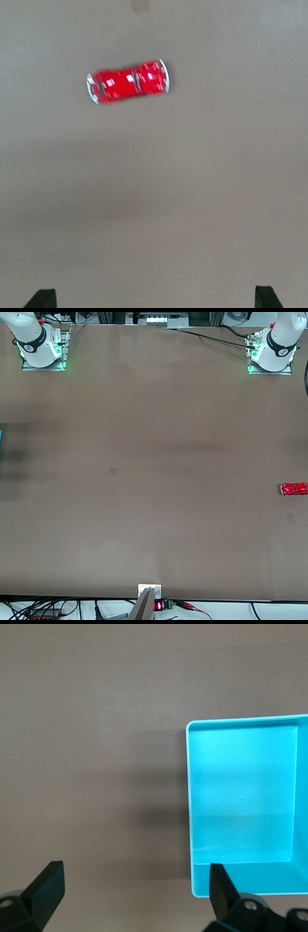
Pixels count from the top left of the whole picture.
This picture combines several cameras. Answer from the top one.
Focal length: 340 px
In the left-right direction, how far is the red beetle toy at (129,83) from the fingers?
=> Best guess: 0.061 meters left.
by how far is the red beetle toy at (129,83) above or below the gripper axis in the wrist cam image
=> Approximately 0.153 meters up.
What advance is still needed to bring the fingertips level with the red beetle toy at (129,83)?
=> 0.326 meters ahead.
